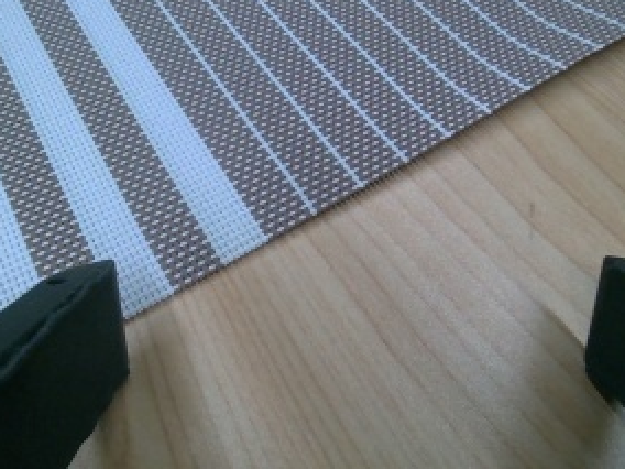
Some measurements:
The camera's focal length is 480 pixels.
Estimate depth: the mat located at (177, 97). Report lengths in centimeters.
12.6 cm.

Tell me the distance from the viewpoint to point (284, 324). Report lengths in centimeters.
9.9 cm.

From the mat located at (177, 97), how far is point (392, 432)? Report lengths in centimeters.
9.6 cm.

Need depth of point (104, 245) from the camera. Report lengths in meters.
0.107 m.

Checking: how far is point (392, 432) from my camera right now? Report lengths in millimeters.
89 mm.

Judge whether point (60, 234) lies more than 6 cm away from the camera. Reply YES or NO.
YES.

